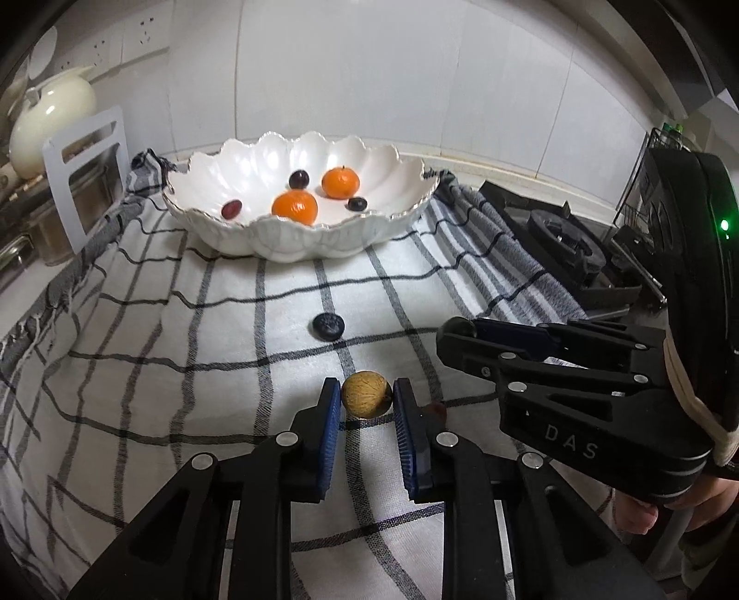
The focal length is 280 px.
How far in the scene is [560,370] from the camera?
0.289ft

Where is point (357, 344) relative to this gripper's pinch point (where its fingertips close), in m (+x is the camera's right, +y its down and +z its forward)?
(-0.005, -0.013, 0.065)

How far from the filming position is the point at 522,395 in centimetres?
8.1

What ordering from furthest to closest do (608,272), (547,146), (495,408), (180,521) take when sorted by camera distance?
(547,146) > (608,272) > (495,408) > (180,521)

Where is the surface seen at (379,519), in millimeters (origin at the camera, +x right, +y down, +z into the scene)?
(7, 106, 119)

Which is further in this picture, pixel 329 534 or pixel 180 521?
pixel 329 534

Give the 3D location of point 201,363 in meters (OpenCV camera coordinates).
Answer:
(-0.110, 0.033, 0.165)

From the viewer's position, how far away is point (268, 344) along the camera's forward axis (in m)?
0.18

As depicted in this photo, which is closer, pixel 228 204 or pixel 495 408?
pixel 495 408

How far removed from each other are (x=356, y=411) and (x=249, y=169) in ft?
1.12

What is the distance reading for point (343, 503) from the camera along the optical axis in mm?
123

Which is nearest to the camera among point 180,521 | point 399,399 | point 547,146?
point 180,521

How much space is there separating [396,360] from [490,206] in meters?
0.22

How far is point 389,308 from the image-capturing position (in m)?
0.22

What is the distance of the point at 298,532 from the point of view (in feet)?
0.35

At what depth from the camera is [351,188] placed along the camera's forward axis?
31.7 cm

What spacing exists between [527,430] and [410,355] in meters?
0.12

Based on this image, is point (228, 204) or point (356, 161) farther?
point (356, 161)

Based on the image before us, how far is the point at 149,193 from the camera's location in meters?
0.29

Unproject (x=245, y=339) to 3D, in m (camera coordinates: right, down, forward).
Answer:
(-0.083, 0.018, 0.185)

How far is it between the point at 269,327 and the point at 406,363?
0.10 metres

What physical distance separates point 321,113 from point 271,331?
349 mm

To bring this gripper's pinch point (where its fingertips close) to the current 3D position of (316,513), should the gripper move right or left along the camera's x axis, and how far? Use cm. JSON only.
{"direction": "left", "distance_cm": 2.5}

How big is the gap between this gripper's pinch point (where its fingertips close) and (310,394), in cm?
5.0

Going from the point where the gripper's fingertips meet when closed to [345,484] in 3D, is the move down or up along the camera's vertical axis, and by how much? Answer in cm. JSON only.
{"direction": "down", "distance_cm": 5.6}

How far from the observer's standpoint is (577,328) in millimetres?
127

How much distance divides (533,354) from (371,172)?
311 mm
